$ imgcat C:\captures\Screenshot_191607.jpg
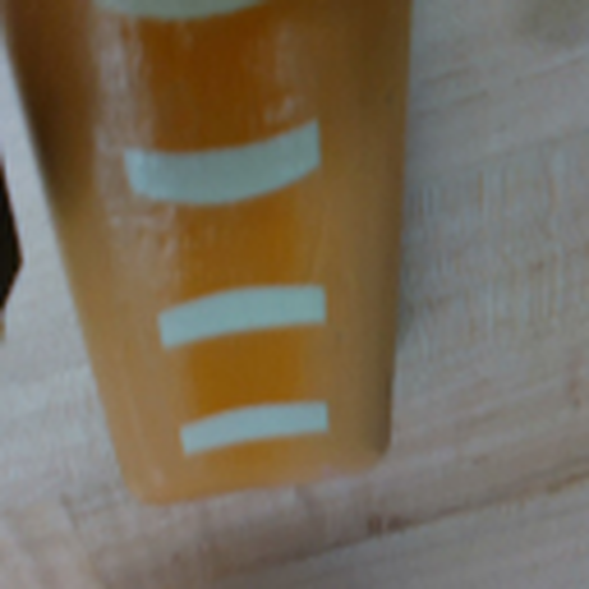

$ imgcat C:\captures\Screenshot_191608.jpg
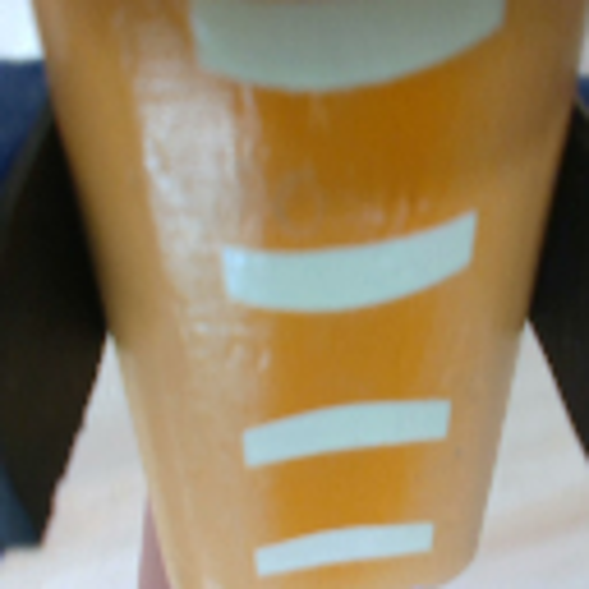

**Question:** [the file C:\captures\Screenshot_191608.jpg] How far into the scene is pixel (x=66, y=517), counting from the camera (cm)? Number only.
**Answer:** 28.1

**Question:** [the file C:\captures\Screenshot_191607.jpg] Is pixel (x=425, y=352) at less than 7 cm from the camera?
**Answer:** no

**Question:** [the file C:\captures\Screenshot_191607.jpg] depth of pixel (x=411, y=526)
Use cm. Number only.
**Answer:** 13.2

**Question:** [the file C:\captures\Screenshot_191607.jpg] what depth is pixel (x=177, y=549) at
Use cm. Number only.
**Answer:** 12.9

